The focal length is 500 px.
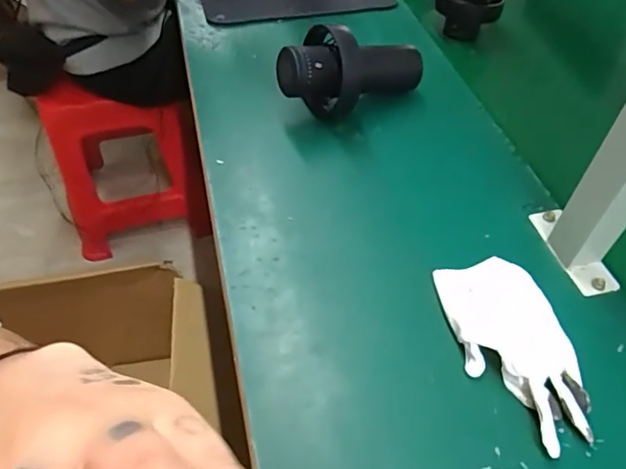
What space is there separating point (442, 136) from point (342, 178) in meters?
0.136

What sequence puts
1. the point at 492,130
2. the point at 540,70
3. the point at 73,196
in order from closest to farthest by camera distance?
the point at 492,130, the point at 540,70, the point at 73,196

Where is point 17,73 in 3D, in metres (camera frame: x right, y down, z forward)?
(-0.608, -0.334, 1.064)

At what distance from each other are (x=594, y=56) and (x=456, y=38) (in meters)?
0.540

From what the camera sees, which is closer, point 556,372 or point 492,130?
point 556,372

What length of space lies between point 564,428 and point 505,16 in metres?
1.043

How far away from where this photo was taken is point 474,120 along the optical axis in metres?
0.604

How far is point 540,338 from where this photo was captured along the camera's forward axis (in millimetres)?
393

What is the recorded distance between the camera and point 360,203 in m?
0.523

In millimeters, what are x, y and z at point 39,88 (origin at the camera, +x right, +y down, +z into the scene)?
(-560, -301, 1058)

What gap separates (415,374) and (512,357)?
0.247 feet

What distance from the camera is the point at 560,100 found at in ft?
3.745

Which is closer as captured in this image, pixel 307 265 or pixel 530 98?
pixel 307 265

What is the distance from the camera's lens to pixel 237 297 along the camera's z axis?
440mm

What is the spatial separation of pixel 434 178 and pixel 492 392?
0.777ft

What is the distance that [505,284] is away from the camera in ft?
1.411

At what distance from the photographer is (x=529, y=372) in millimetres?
377

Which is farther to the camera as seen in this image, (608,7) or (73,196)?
(73,196)

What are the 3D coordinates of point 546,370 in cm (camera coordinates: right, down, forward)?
(18.0, 10.4, 38.1)

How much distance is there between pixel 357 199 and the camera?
0.528 m

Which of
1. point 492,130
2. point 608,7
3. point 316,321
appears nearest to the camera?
point 316,321

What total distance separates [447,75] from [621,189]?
1.104 ft

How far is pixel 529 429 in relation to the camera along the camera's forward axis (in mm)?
371
